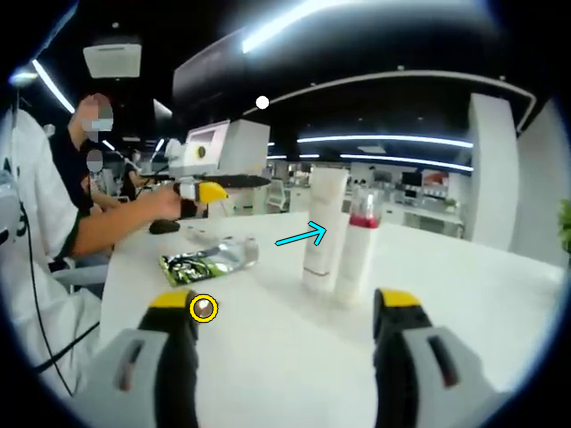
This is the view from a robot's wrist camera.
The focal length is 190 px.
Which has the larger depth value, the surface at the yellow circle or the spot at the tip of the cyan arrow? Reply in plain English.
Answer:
That would be the spot at the tip of the cyan arrow.
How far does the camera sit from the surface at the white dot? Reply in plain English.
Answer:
Roughly 367.0 cm.
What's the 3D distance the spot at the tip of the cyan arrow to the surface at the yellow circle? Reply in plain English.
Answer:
approx 19.3 cm
